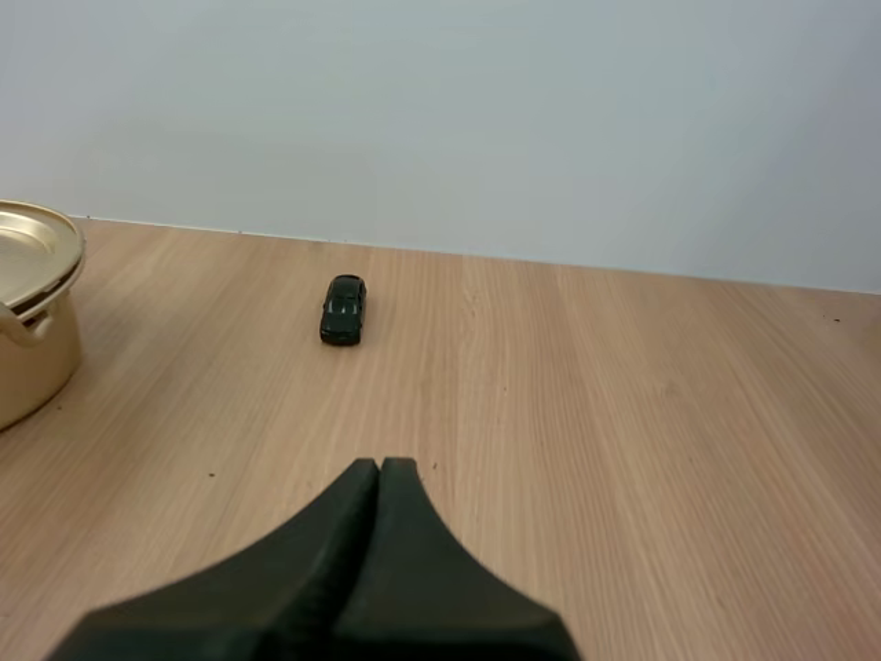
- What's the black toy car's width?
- I'd put it at 0.029 m.
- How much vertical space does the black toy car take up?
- It's 0.022 m tall.
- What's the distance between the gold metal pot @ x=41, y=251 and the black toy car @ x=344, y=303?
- Around 0.175 m, point to point.
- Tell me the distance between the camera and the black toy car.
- Roughly 0.368 m from the viewpoint.
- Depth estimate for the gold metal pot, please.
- 0.297 m, roughly.
